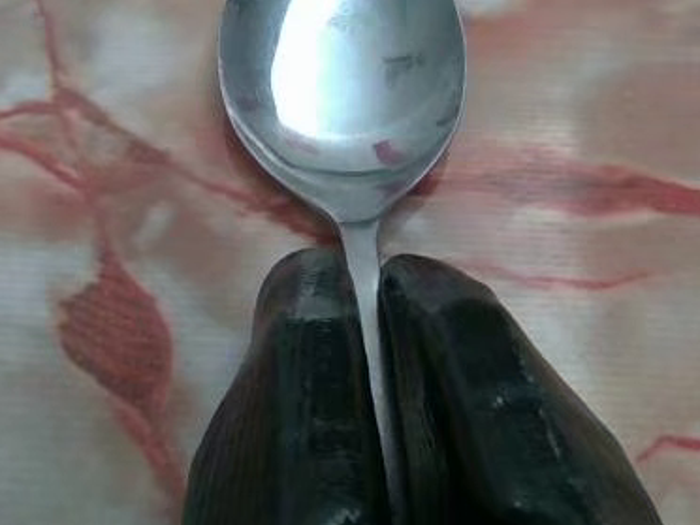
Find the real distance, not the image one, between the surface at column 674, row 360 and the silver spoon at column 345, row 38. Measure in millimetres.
around 72 mm
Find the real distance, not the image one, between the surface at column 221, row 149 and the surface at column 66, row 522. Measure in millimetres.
around 61 mm
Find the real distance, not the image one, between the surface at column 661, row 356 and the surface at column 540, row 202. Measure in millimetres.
around 29 mm
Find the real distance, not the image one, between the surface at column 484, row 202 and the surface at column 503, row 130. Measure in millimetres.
around 15 mm
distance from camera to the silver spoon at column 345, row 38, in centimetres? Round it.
around 13 cm
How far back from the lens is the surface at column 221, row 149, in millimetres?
around 122 mm
